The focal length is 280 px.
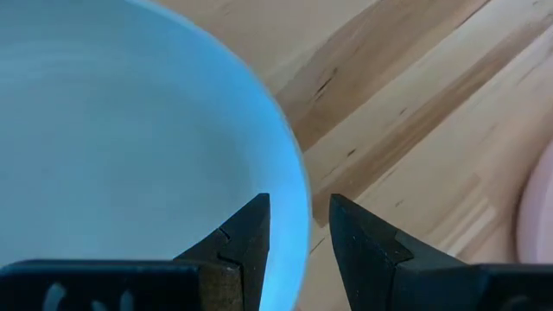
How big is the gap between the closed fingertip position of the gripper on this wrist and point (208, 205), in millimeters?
56

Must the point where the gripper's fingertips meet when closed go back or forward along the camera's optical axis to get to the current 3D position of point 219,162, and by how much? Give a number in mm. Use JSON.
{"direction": "forward", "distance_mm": 31}

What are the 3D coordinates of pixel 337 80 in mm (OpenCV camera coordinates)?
(34, -44, 159)

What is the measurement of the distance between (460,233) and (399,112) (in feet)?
0.334

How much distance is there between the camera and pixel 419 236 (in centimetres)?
18.7

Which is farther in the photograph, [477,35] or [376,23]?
[477,35]

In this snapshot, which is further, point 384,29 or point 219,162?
point 384,29

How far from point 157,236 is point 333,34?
142mm

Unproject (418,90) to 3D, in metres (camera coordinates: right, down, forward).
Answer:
(0.089, -0.043, 0.176)

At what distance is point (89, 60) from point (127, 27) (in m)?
0.022

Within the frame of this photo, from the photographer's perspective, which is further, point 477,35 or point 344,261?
point 477,35

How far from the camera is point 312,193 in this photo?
16.1cm

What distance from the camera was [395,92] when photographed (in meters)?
0.171

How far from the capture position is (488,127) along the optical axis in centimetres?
19.6

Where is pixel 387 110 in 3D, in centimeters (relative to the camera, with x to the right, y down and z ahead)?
(6.7, -2.9, 17.1)

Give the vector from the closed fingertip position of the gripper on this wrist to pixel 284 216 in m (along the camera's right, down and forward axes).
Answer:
(-0.007, 0.011, 0.034)

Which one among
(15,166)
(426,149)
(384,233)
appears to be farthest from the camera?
(426,149)

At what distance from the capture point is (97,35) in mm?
118

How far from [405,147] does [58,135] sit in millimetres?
186

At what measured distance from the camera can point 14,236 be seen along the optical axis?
121 mm

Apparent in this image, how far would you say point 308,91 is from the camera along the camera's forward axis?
0.155 m

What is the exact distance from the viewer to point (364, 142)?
16.8 cm

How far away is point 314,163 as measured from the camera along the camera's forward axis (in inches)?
6.30

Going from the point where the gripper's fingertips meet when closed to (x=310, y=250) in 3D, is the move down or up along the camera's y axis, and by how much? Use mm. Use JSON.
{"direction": "down", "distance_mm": 35}

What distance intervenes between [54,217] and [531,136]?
0.307 m

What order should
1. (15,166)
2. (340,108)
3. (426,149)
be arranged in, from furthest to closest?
(426,149) > (340,108) > (15,166)

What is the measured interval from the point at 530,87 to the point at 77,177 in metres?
0.295
